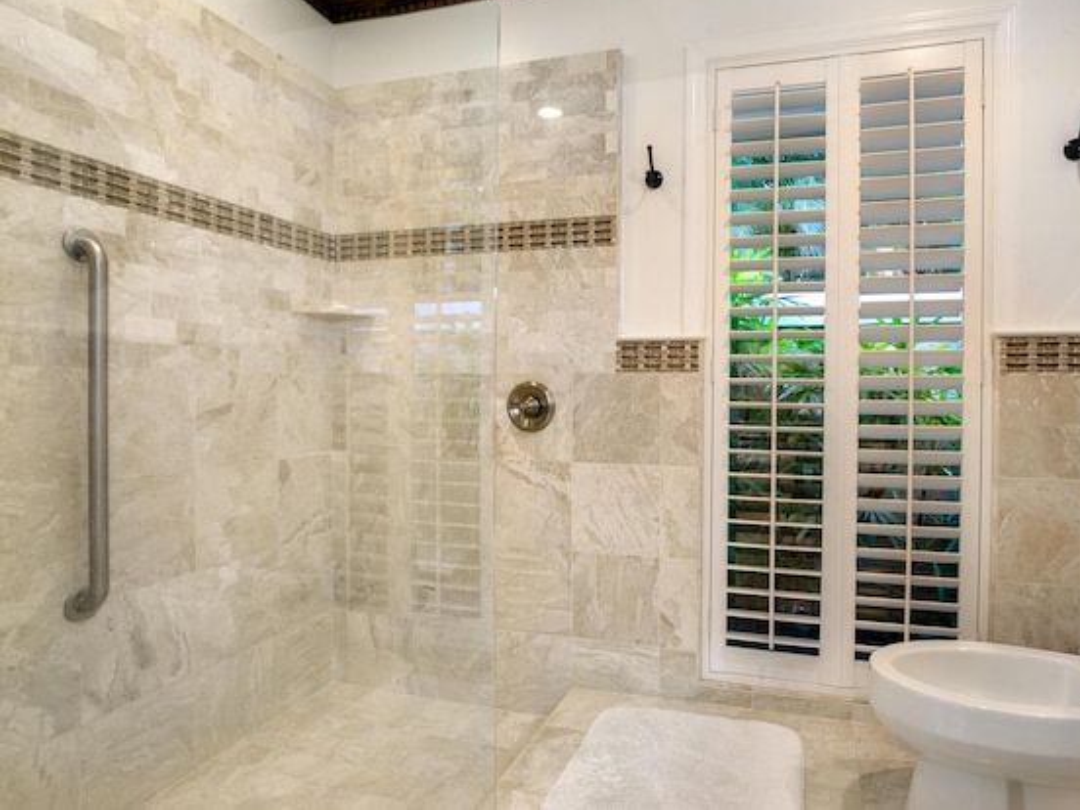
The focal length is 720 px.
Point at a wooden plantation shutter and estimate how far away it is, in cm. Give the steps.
Location: (844, 360)
Opposite edges: (826, 683), (867, 55)
Span in pixels = sqrt((867 - 826)^2 + (683 - 55)^2) = 629 px
Real span ≈ 195.4 cm
Depth = focal length * real span / span in pixels = 720 * 195.4 / 629 = 223.7 cm
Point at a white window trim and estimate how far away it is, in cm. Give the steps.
Location: (992, 206)
Opposite edges: (810, 687), (869, 24)
Span in pixels = sqrt((869 - 810)^2 + (687 - 24)^2) = 666 px
Real span ≈ 205.3 cm
Depth = focal length * real span / span in pixels = 720 * 205.3 / 666 = 221.9 cm
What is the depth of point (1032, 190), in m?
2.092
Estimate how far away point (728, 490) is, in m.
2.320
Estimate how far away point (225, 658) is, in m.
1.932
